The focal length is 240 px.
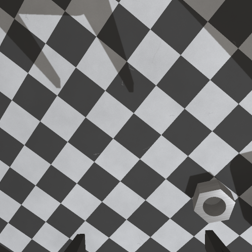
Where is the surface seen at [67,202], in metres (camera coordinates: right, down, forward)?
(-0.072, 0.096, 0.304)

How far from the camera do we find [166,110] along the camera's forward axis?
0.804 feet

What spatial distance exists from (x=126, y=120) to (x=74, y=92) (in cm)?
6.4

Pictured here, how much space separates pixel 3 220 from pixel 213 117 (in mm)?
302

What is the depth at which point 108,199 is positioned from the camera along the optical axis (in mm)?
292

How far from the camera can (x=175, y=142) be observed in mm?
254

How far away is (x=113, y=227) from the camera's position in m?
0.304

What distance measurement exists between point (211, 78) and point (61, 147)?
18.2 cm

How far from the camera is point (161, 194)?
277 mm

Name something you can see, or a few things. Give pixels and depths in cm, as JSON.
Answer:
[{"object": "nut", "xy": [216, 209], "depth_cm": 25.9}]

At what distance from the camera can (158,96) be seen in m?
0.242

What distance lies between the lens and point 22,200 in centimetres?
31.6

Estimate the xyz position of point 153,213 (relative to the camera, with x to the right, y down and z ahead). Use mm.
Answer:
(33, 106, 287)

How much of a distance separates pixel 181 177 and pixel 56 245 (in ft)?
0.644

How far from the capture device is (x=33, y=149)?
289mm
